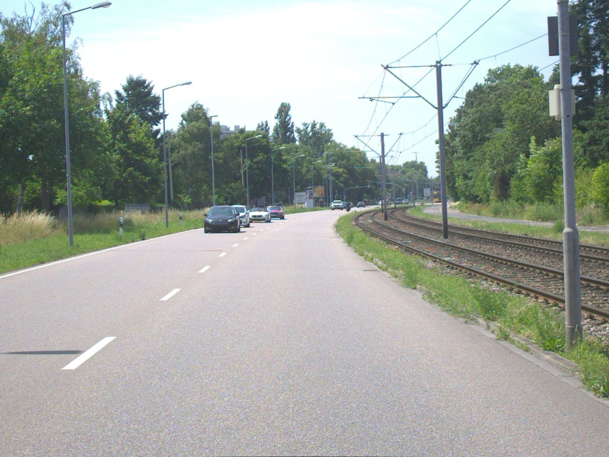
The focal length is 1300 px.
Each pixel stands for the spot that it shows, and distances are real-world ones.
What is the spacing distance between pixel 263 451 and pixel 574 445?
6.44 feet

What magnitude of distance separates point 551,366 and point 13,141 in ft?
189

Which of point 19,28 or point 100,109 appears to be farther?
point 19,28

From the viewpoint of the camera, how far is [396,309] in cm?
1914

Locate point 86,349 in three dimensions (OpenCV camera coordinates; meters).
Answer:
(-2.30, 1.26, 13.75)

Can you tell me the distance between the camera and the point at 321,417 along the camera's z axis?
9253 mm

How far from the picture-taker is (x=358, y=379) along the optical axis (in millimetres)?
11381

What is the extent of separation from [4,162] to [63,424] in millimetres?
56594

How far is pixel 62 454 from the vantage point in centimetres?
795

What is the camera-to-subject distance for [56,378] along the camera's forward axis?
37.5ft

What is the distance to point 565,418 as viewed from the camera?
9.30m

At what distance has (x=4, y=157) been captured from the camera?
6387cm

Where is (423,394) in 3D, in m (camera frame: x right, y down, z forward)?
(0.97, 1.33, 10.58)

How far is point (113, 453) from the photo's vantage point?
8.02 metres

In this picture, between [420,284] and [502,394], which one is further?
[420,284]

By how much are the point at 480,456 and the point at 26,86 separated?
5968 cm

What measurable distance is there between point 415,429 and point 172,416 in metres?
1.78

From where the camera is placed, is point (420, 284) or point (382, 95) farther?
point (382, 95)

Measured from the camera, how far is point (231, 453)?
801cm

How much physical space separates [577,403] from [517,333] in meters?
4.68

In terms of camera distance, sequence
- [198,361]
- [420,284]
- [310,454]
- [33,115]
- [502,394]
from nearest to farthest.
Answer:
[310,454] < [502,394] < [198,361] < [420,284] < [33,115]

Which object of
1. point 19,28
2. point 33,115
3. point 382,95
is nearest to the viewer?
point 382,95

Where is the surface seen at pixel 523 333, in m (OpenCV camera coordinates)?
(2.50, 1.19, 14.93)
